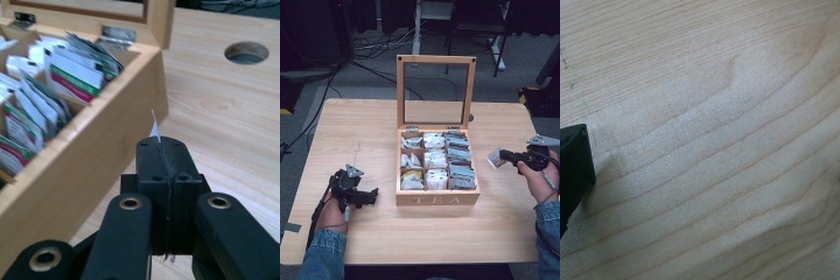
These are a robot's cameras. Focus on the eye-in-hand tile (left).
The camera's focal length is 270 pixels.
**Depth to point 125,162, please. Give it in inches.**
9.2in

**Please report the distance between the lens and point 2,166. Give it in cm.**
18.3cm

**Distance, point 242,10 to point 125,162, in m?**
1.740m

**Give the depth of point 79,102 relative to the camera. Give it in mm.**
190mm

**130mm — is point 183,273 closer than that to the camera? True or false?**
false

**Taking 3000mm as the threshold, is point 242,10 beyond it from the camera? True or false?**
false

